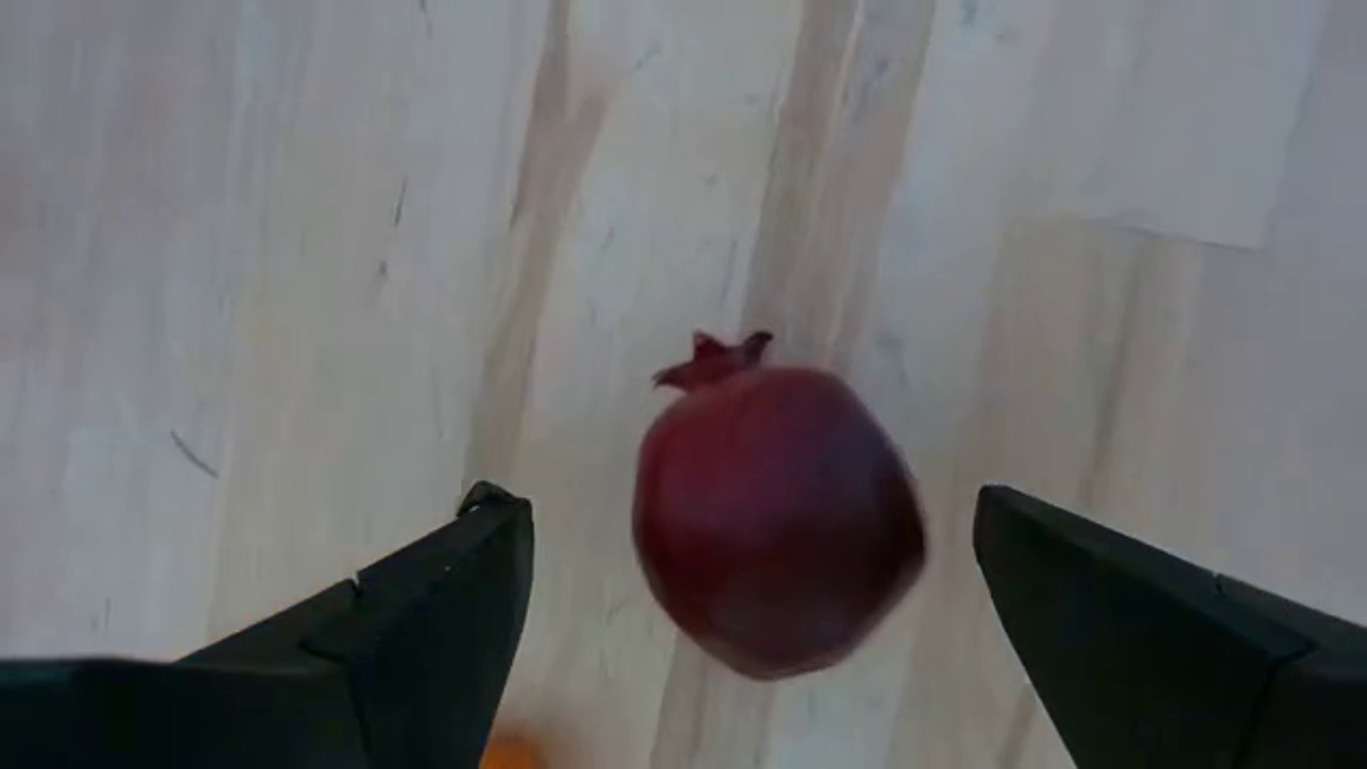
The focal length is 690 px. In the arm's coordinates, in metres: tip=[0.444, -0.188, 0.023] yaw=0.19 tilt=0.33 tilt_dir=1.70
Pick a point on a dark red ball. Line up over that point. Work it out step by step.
Dark red ball: at (780, 513)
Going straight down, the gripper lands at: (752, 511)
Error right in the picture ≈ 0.001 m
Error up in the picture ≈ 0.004 m
Picture right, in the arm's axes = (cos(yaw), sin(yaw)) = (cos(0.19), sin(0.19)) = (0.982, 0.189)
Picture up, in the arm's axes = (-sin(yaw), cos(yaw)) = (-0.189, 0.982)
Move = error right × picture right + error up × picture up = 0.001 × (0.982, 0.189) + 0.004 × (-0.189, 0.982) = (0.000, 0.004) m
Target = tip + move = (0.444, -0.188) + (0.000, 0.004) = (0.444, -0.184) m
Length of the move = √(0.000² + 0.004²) = 0.004 m
Lined up before moving (within 0.02 m)? 0.004 < 0.02, so yes
